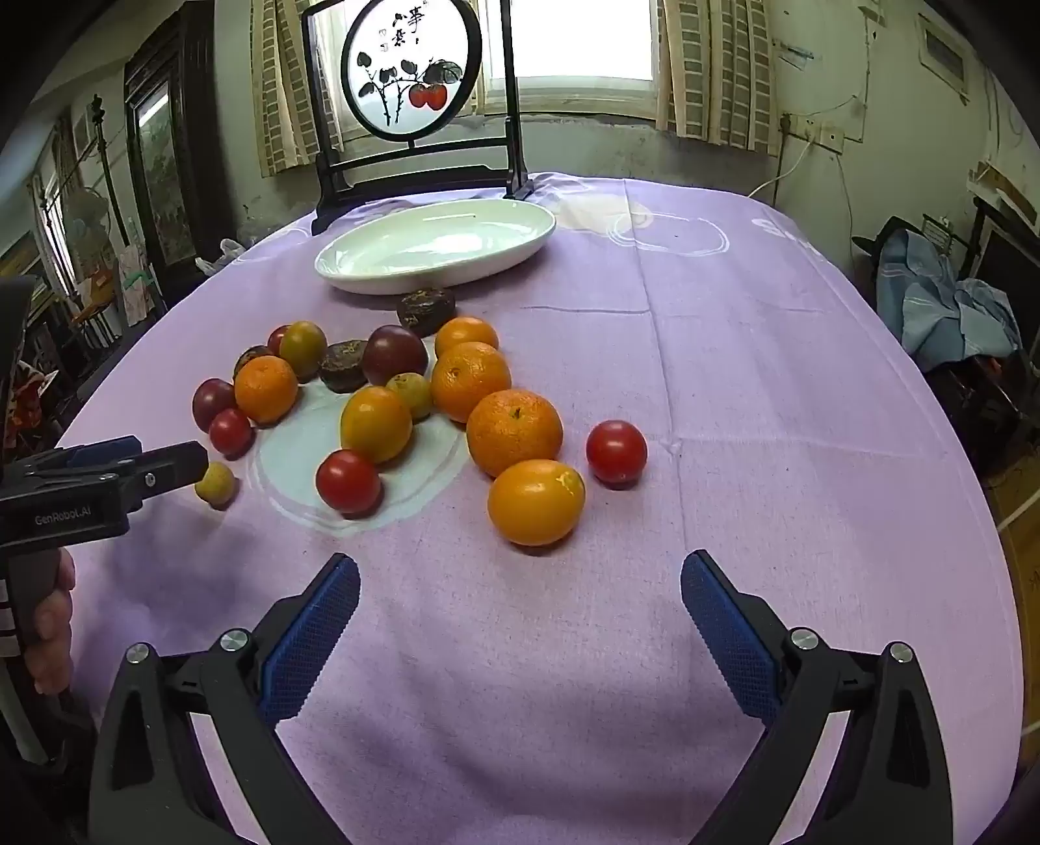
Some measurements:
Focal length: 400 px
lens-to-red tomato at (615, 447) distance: 6.9 inches
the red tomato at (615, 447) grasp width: 1.1 inches
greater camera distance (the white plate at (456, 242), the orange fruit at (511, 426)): The white plate
